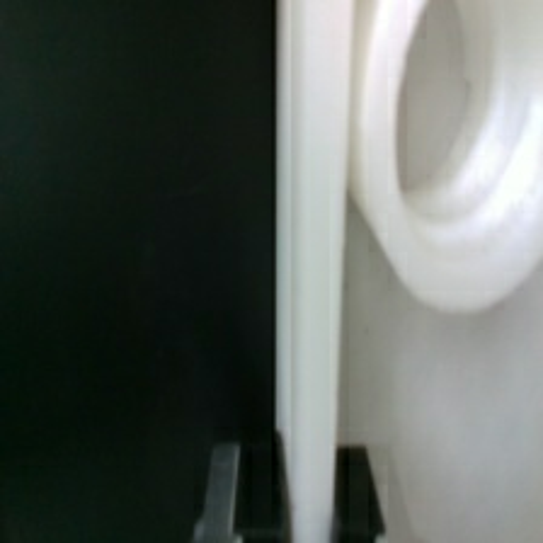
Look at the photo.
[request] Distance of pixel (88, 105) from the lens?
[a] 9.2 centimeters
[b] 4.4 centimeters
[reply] [a]
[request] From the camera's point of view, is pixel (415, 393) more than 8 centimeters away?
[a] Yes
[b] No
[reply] [a]
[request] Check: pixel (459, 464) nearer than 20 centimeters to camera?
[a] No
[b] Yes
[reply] [b]
